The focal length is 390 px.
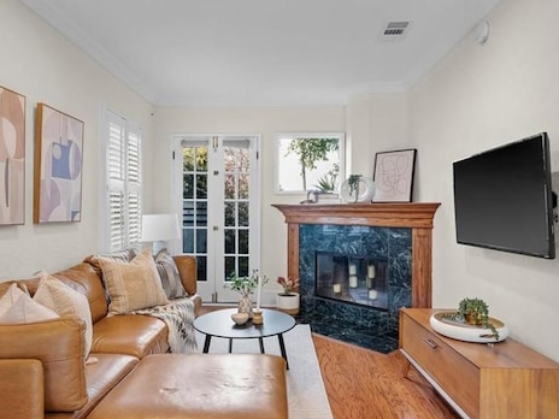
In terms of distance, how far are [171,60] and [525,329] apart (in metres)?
3.46

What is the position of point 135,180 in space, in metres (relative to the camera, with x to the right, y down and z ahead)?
(-1.59, -0.32, 4.26)

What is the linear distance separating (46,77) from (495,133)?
304 centimetres

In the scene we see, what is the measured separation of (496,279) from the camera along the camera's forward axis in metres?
2.49

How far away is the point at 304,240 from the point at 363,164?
3.55 feet

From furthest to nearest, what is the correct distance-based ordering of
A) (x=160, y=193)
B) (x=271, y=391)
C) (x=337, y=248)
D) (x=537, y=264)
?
1. (x=160, y=193)
2. (x=337, y=248)
3. (x=537, y=264)
4. (x=271, y=391)

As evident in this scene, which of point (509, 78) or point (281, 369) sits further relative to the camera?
point (509, 78)

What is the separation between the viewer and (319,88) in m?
4.39

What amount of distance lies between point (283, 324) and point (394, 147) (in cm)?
244

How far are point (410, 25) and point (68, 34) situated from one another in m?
2.58

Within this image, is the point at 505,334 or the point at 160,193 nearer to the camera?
the point at 505,334

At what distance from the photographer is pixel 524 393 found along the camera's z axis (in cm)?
186

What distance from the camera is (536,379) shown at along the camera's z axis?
1.85m

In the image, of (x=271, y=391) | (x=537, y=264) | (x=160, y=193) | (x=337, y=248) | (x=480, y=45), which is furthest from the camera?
(x=160, y=193)

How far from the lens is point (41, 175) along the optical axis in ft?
8.40

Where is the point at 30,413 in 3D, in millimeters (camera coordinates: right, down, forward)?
(-897, 736, 1371)

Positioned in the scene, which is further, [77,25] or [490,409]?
[77,25]

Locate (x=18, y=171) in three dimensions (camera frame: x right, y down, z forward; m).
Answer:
(-1.59, -0.23, 2.34)

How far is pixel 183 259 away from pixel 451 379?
248 centimetres

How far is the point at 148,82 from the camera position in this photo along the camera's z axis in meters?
4.27

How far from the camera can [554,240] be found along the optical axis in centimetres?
198

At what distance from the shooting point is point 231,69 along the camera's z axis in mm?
3825

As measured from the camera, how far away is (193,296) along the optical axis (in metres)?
3.57
